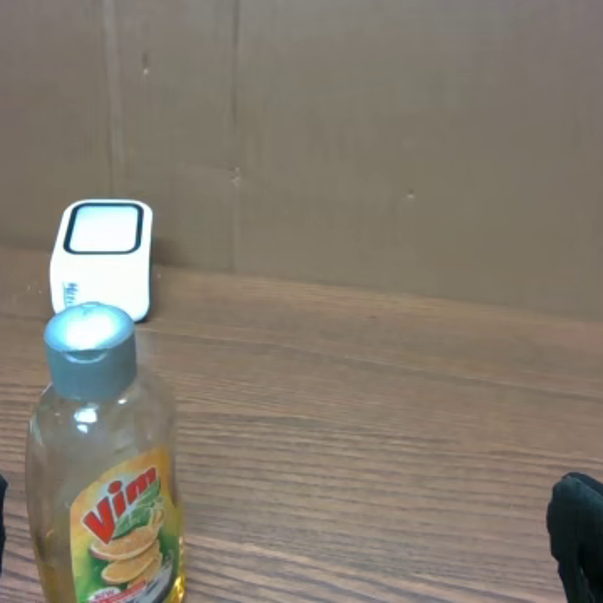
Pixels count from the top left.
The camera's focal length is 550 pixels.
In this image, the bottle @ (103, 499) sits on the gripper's left.
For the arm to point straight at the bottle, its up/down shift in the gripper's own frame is 83 mm down.
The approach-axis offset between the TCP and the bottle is 83 mm.
